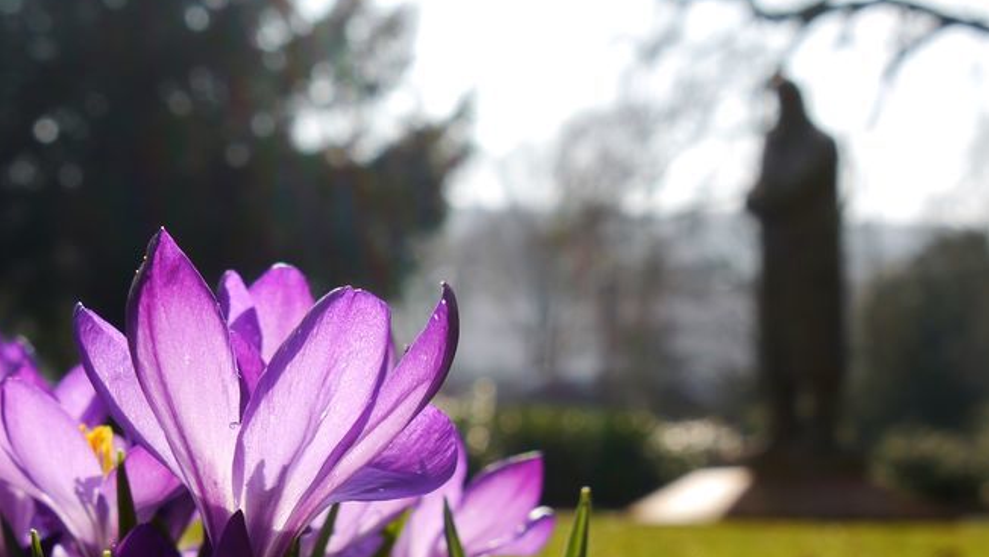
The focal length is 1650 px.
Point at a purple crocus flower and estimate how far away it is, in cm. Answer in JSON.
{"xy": [273, 401], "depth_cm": 23.7}
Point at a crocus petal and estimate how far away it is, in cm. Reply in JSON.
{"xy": [188, 375], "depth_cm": 23.7}
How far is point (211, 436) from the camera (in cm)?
23.9
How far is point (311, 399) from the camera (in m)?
0.24
